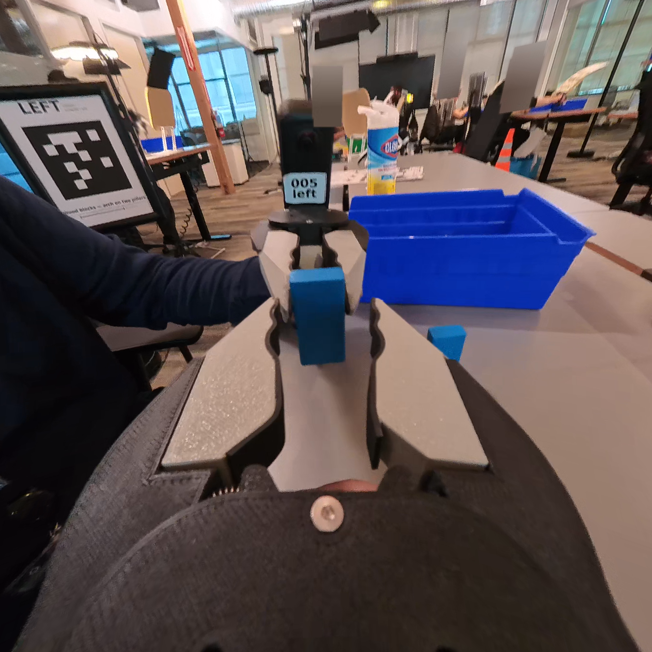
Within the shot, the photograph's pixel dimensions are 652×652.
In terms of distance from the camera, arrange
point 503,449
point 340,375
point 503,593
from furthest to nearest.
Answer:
point 340,375
point 503,449
point 503,593

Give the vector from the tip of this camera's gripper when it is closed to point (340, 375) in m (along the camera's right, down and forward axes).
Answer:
(0.016, 0.067, 0.142)

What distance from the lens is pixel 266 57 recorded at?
456.7cm

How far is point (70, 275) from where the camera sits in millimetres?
342

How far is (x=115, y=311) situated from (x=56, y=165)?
558 mm

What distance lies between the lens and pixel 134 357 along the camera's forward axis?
1.755 ft

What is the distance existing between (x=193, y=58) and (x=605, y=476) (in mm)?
5656

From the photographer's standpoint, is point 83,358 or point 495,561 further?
point 83,358

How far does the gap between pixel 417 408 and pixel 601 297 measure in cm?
44.5

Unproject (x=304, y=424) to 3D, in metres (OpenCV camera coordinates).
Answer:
(-0.020, 0.091, 0.251)

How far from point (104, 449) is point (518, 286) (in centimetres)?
53.0

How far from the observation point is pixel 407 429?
0.069 metres

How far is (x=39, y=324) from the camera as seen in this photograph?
0.304 meters

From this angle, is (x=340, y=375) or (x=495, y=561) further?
(x=340, y=375)

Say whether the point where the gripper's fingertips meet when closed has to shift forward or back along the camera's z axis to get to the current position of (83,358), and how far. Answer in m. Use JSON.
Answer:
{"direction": "forward", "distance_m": 0.194}

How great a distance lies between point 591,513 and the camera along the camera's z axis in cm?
17.8

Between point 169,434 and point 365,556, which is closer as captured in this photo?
point 365,556

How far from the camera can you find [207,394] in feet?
0.258

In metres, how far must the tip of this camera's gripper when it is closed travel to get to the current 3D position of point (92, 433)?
0.353

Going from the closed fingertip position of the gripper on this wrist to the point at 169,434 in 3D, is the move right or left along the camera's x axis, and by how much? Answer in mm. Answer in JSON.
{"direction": "left", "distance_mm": 38}

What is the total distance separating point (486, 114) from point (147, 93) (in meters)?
2.310

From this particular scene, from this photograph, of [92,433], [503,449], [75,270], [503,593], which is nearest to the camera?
[503,593]

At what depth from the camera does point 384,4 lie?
16.365ft

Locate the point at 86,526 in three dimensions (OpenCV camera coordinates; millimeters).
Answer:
(-45, 38, 51)

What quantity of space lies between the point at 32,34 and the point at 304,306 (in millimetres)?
5425

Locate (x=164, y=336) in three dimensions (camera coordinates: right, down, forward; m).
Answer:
(-0.295, 0.018, 0.498)

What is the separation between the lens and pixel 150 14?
4.173 metres
